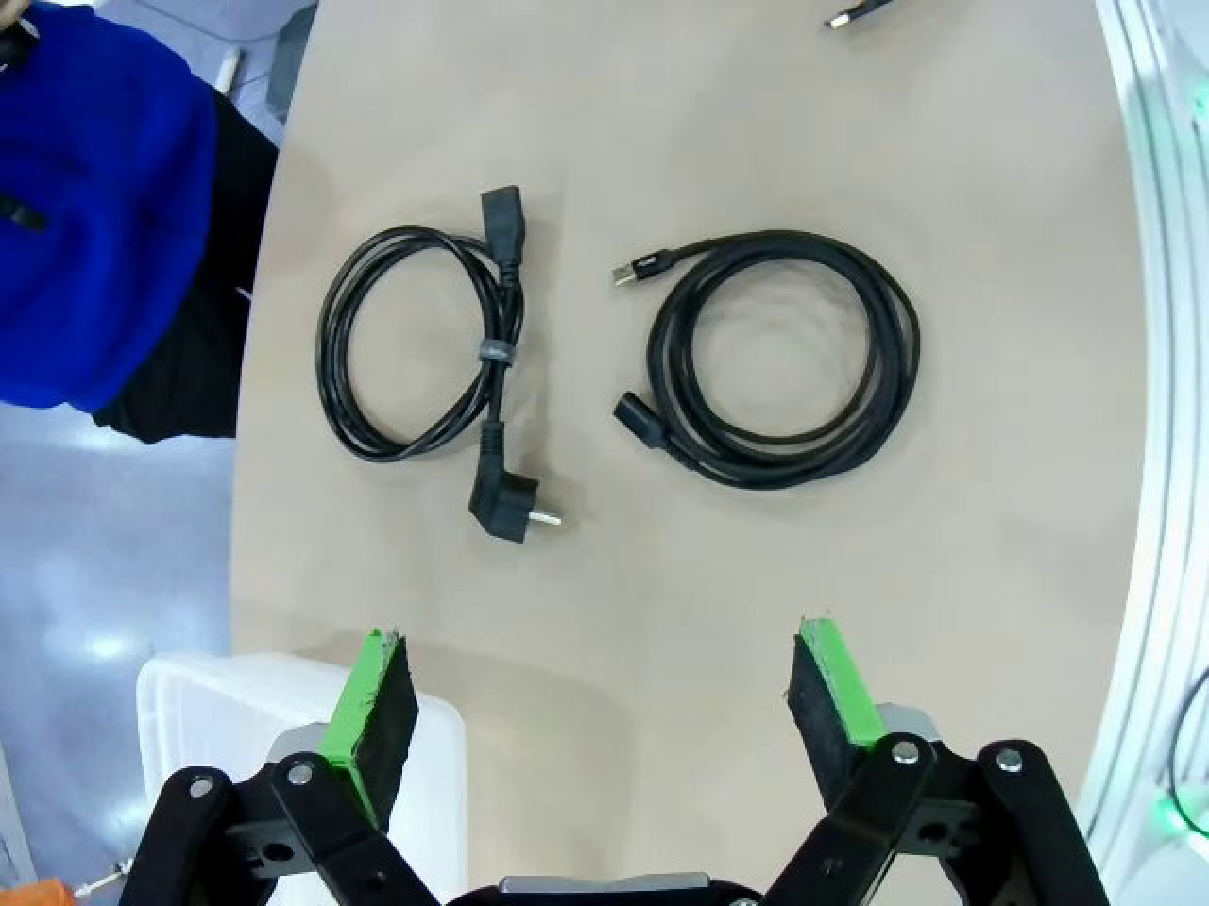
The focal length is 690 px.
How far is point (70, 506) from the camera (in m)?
1.82
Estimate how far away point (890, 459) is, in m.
0.34
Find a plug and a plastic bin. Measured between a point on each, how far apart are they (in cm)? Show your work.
Plug: at (505, 508), depth ≈ 36.8 cm
Plastic bin: at (216, 712), depth ≈ 40.5 cm
Offset across the image ≈ 26.4 cm
Depth offset = 40.5 - 36.8 = 3.7 cm
Distance = √(offset across the image² + depth offset²) = √(26.4² + 3.7²) = 26.7 cm
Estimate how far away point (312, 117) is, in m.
0.45
